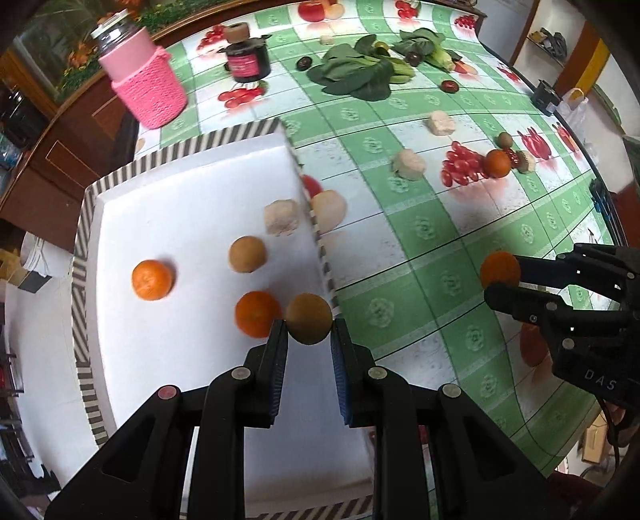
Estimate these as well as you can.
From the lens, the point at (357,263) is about 18.8cm away.
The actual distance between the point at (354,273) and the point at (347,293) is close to 1.7cm.
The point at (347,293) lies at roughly 18.2cm from the camera.
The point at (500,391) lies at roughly 14.5cm from the camera.
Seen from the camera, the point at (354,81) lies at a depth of 23.1cm.
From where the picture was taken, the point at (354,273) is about 18.6cm away.
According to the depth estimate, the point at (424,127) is 22.4cm from the camera.
